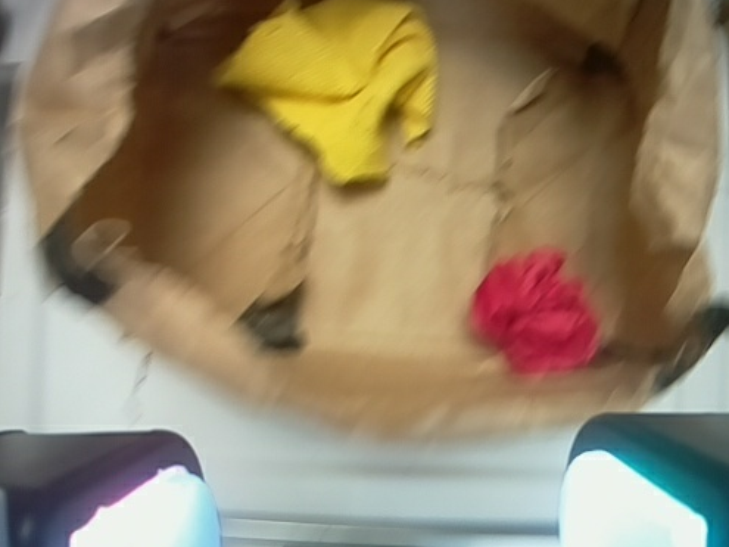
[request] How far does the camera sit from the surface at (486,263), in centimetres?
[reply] The camera is 27 centimetres from the surface at (486,263).
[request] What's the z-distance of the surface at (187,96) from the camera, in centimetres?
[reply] Depth: 27 centimetres.
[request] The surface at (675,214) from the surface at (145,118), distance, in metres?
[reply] approx 0.26 metres
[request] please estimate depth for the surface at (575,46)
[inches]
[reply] Depth: 10 inches.
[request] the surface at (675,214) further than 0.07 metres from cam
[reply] Yes
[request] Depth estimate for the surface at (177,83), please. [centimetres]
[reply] Roughly 27 centimetres from the viewpoint.
